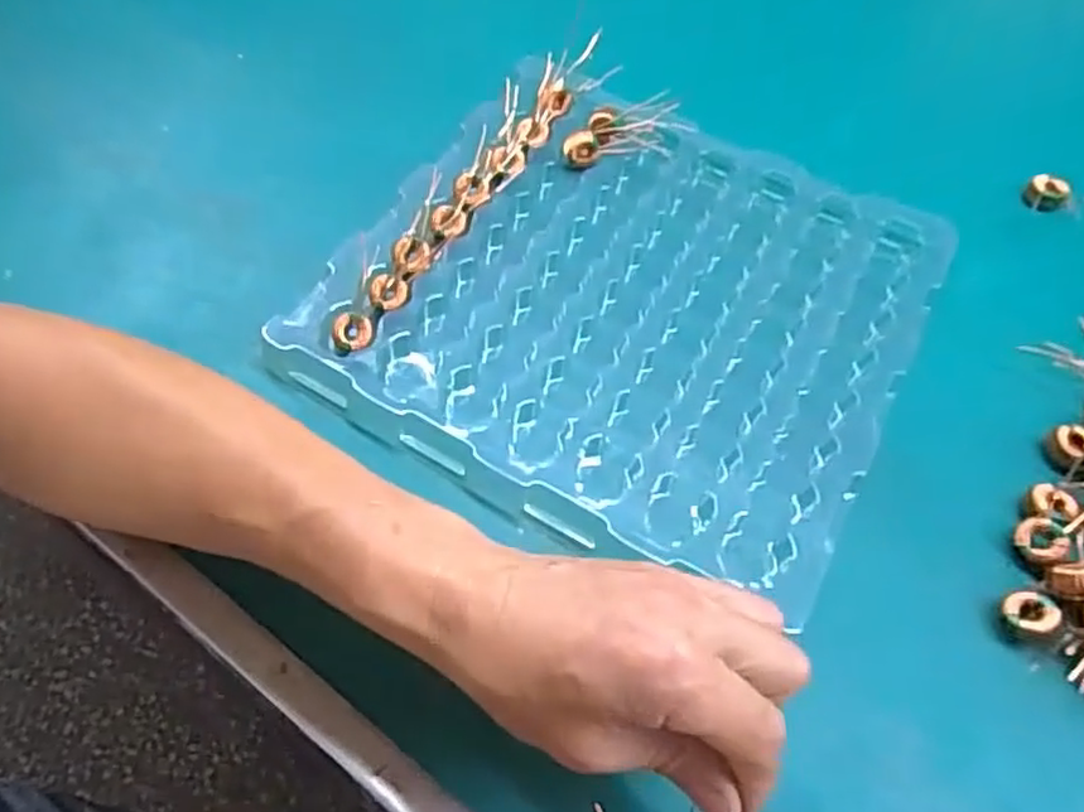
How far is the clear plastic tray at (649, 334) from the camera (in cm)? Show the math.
Edges: (266, 324), (815, 607)
Actual size ≈ 33.8 cm
Size in pixels = sqrt((815 - 266)^2 + (607 - 324)^2) = 618 px
Focal length ≈ 820 px
Distance = focal length * actual size / size in pixels = 820 * 33.8 / 618 = 44.8 cm
